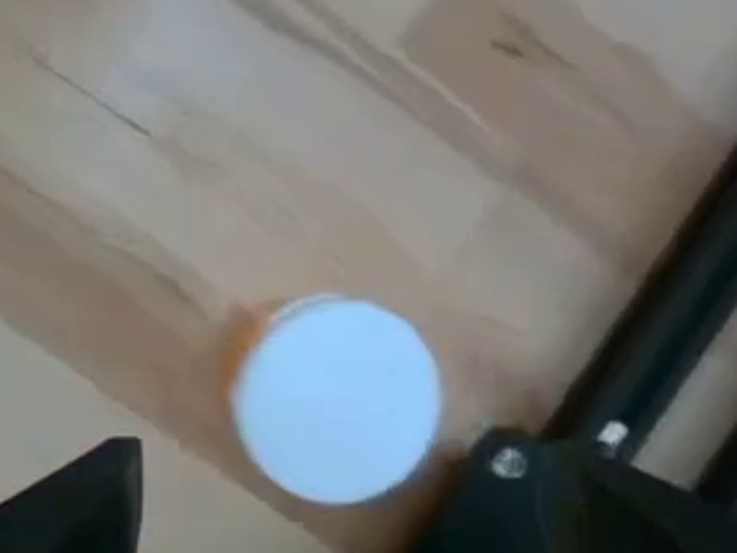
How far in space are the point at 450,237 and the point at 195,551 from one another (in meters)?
0.121

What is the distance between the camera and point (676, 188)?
285 millimetres

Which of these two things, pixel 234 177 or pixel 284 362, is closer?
pixel 284 362

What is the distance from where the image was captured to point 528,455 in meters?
0.244

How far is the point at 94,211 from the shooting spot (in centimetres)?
23.3

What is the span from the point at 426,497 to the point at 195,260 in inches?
4.00

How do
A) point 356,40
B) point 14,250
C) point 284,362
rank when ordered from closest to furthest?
1. point 284,362
2. point 14,250
3. point 356,40

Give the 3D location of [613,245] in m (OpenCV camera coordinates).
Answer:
(0.076, -0.009, 0.279)

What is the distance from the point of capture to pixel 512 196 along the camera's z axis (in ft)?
0.882

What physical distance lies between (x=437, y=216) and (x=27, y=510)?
196 millimetres

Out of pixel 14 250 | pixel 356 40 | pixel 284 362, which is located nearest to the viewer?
pixel 284 362

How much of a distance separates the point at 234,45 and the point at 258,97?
16mm

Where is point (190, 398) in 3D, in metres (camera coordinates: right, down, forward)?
(-0.052, 0.036, 0.241)

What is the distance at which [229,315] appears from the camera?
24.4cm

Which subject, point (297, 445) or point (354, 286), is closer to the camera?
point (297, 445)

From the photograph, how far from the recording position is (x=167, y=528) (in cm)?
23.9

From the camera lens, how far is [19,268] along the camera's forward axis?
0.227 m

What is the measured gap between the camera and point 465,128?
264 millimetres

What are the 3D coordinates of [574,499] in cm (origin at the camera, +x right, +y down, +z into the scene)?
(2.3, 2.5, 9.7)

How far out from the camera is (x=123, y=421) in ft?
0.771

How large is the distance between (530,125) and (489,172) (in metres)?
0.020

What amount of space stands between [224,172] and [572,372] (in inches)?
4.96

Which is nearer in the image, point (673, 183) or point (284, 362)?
point (284, 362)
